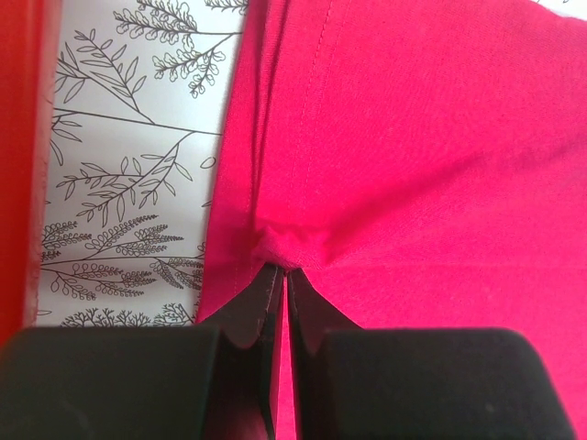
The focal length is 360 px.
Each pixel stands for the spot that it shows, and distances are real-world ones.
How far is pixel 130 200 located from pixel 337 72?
0.303 ft

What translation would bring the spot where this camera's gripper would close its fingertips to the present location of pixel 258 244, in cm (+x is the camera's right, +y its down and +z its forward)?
(-1.0, -0.9, 0.1)

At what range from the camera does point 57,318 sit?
0.471ft

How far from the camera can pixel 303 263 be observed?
0.16m

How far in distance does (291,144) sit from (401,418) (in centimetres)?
12.2

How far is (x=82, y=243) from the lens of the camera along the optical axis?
13.5cm

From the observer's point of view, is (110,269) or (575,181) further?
(575,181)

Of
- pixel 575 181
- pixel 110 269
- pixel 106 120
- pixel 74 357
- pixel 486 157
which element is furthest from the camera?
pixel 575 181

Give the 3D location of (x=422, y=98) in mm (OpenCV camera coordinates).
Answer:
(57, -52, 149)

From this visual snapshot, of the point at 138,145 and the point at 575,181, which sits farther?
the point at 575,181

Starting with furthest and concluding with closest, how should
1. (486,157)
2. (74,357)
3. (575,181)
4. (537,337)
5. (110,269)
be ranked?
(537,337) > (575,181) > (486,157) > (110,269) > (74,357)

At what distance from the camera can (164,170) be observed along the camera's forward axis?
134 mm

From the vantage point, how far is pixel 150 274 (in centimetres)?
14.8

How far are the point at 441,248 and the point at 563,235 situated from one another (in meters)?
0.08

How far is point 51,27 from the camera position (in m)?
0.11

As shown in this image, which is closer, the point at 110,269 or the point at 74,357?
the point at 74,357

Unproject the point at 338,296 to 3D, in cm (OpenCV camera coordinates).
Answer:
(2.6, 3.6, 17.9)

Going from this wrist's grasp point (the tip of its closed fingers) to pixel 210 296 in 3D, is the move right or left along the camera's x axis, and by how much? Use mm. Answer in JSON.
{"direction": "left", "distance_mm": 32}

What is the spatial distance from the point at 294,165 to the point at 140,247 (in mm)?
69

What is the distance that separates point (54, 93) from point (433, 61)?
140mm

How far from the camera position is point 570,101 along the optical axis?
16.9 centimetres

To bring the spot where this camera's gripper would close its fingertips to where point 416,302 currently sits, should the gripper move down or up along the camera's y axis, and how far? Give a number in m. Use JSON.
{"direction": "down", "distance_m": 0.025}

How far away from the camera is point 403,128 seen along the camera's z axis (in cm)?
15.1

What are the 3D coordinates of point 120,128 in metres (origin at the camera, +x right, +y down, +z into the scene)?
(-0.058, -0.033, 0.125)

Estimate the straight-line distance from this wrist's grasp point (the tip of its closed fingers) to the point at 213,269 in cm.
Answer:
3.0

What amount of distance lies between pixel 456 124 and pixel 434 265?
72mm

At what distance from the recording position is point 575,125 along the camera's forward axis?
0.570 ft
